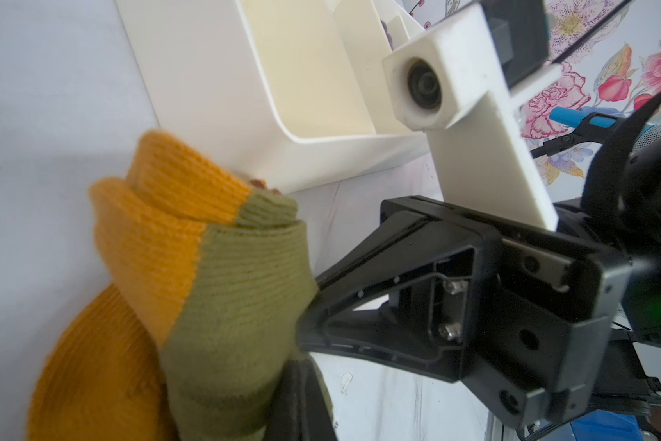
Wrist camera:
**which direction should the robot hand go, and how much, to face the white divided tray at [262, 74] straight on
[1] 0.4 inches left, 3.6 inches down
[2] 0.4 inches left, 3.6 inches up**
2

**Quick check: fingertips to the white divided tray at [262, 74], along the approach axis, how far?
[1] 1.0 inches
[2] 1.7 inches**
1

